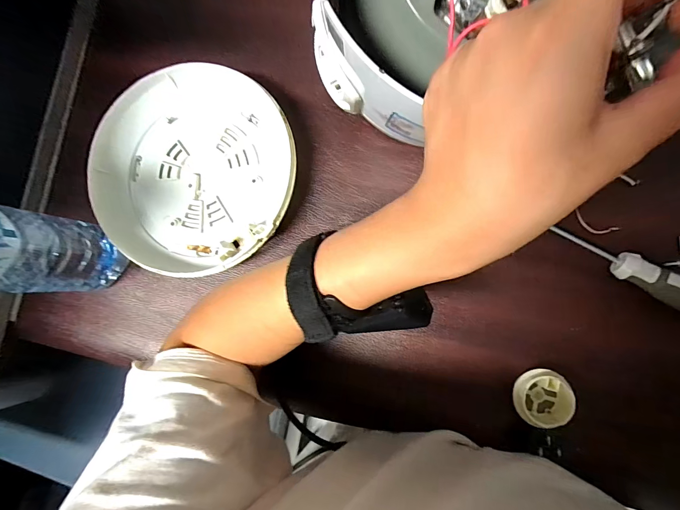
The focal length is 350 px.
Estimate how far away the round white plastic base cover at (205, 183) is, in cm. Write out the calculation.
Opposite edges: (191, 61), (191, 278)
Actual size ≈ 21.7 cm
Apparent size = 278 - 61 = 217 px
Depth = focal length · actual size / apparent size = 350 · 21.7 / 217 = 35.0 cm
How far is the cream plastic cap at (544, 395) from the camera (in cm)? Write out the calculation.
Opposite edges: (512, 397), (576, 398)
Actual size ≈ 5.4 cm
Apparent size = √((576 - 512)² + (398 - 397)²) = 64 px
Depth = focal length · actual size / apparent size = 350 · 5.4 / 64 = 29.5 cm
